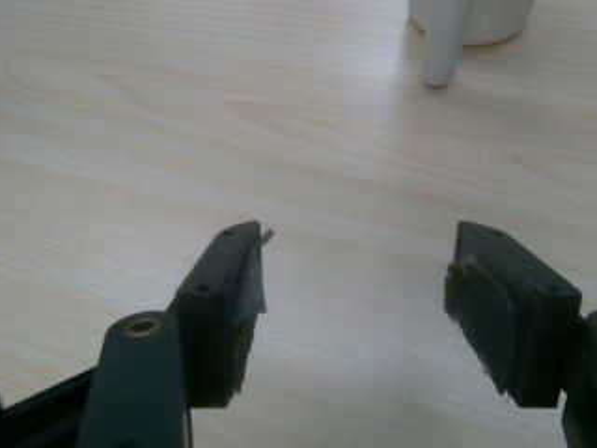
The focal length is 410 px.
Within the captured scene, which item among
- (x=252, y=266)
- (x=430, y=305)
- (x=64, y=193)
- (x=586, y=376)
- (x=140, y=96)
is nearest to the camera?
(x=586, y=376)

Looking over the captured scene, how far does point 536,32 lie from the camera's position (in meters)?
0.23

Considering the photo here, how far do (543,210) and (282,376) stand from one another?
13.0 cm

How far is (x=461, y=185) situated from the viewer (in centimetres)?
18.1

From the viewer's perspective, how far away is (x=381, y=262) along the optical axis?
16.5 centimetres

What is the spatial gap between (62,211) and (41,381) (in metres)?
0.08

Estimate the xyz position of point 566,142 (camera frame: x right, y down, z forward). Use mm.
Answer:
(130, -39, 188)

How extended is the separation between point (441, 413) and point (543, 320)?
0.08 meters

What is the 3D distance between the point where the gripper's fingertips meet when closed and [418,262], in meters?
0.06

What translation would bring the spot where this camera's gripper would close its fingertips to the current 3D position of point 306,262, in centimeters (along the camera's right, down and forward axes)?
(-1.1, 0.9, 5.7)

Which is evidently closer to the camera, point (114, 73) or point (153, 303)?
point (153, 303)

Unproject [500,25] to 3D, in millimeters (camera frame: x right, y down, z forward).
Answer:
(112, -110, 218)

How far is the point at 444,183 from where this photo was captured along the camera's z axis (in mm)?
183

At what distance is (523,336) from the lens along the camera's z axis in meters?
0.07

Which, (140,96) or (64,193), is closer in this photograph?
(64,193)

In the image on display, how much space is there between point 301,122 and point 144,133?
0.08 meters

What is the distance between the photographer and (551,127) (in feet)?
0.64

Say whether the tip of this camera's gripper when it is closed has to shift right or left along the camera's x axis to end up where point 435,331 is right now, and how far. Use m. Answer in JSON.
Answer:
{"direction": "right", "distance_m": 0.036}

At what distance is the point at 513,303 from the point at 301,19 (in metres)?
0.24

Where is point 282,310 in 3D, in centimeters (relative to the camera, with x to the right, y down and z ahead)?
(-0.6, 3.4, 15.9)

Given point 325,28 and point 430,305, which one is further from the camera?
point 325,28

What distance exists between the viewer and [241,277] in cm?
8.1

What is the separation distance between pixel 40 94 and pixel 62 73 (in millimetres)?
19

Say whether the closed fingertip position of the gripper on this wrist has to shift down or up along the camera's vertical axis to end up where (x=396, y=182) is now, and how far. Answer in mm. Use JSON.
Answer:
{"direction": "up", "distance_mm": 26}

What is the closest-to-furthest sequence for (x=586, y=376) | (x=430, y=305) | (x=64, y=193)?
(x=586, y=376)
(x=430, y=305)
(x=64, y=193)

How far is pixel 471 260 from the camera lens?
0.290ft

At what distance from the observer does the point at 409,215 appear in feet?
0.58
